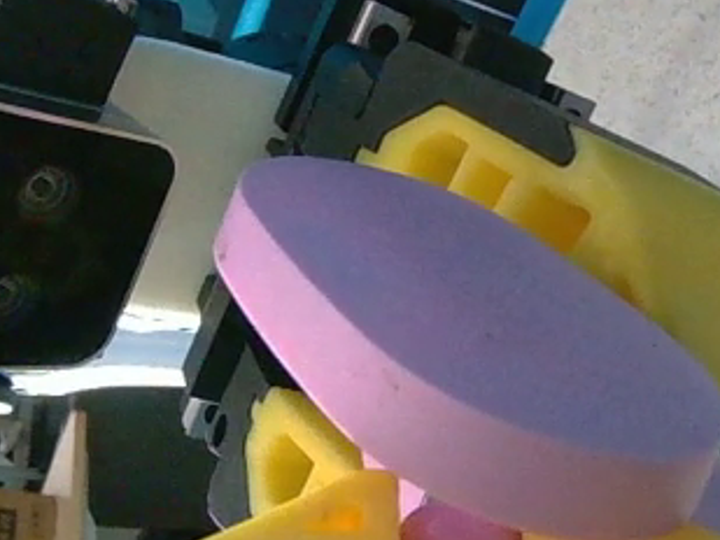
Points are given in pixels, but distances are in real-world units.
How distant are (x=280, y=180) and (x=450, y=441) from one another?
38 millimetres

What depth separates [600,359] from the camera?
8.1cm

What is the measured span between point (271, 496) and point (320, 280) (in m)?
0.08

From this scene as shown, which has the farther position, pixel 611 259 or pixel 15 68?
pixel 15 68

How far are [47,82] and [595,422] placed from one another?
0.10 meters

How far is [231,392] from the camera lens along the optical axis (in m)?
0.17

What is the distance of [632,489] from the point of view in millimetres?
71

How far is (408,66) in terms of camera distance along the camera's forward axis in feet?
0.45

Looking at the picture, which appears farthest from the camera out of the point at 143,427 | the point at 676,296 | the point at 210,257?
the point at 143,427

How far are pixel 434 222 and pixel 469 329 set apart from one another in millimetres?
20

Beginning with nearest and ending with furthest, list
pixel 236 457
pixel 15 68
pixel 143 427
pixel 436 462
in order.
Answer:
pixel 436 462, pixel 15 68, pixel 236 457, pixel 143 427

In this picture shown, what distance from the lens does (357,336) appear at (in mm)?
75

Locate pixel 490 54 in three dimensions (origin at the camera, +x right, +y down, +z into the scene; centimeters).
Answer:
(2.4, -4.0, 16.6)

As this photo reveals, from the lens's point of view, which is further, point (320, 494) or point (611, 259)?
point (611, 259)

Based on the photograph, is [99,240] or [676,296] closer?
[676,296]

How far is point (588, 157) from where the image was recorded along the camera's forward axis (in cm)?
11.4

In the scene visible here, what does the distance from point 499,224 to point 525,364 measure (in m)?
0.03

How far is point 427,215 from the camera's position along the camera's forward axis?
0.321ft

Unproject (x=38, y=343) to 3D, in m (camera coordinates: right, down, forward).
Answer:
(-0.049, 0.011, 0.148)

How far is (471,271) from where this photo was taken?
8.9cm

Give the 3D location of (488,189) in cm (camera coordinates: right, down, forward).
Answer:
(1.8, -1.1, 12.8)

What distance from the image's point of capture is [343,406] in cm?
7.6

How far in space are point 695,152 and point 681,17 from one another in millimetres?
98
